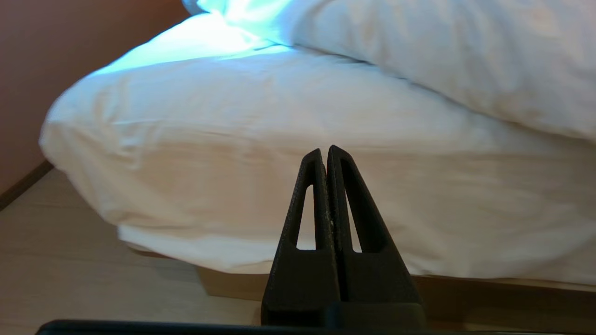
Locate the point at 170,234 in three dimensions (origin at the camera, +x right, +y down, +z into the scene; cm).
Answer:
(-23.5, 11.5, 55.2)

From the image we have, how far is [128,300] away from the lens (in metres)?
0.80

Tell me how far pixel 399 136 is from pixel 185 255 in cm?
40.7

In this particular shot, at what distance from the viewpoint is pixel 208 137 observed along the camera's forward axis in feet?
1.41

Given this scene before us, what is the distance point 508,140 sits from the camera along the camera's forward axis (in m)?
0.37

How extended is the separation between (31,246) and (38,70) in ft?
2.33

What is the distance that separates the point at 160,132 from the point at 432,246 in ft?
1.44

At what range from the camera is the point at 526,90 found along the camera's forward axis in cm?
31.0

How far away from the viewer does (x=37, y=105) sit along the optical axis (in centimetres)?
119.4

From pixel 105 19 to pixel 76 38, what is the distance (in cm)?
22.8

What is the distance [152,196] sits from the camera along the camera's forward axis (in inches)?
20.12

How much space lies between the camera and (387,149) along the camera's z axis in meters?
0.39

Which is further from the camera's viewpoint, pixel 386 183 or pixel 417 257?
pixel 417 257

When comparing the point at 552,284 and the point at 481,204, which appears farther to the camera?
the point at 552,284

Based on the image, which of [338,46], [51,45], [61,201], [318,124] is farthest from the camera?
[51,45]

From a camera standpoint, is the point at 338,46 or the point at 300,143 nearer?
the point at 300,143

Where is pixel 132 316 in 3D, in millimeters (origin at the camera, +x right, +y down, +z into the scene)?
(-424, 369, 766)

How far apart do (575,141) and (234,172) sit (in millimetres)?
428

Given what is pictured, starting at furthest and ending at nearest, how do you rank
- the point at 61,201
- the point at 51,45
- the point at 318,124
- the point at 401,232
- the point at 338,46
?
1. the point at 51,45
2. the point at 61,201
3. the point at 338,46
4. the point at 401,232
5. the point at 318,124

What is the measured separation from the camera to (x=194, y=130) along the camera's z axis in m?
0.43

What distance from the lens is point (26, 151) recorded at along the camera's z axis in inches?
45.74

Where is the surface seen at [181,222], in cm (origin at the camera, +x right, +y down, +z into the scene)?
(-21.1, 9.2, 54.3)

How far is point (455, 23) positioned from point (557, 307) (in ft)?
1.72
